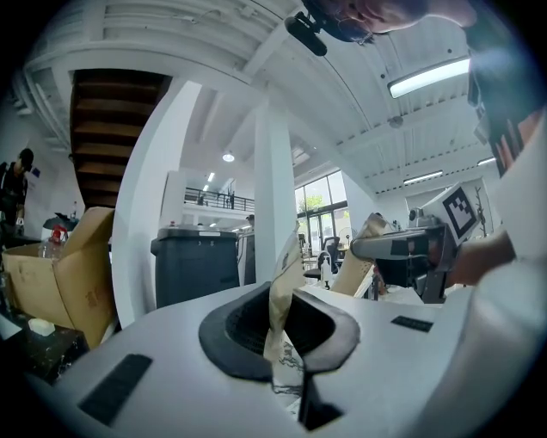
Q1. Do you think pixel [242, 113] or the packet at pixel [284, 286] is closer to the camera?
A1. The packet at pixel [284, 286]

Q2. What's the distance to pixel [334, 188] from the camera position?
A2. 5.76m

Q3. Please determine how far apart pixel [200, 256] and the packet at pixel [284, 286] are.
A3. 0.78m

Q4. How far from the camera would you say pixel [378, 178] is?
A4. 3.13m

Q5. At what distance from the camera does pixel [304, 123] appear?
A5. 1.42m

Q6. Please tell me the depth of pixel [200, 256] as seen from the camera.
A6. 0.70m

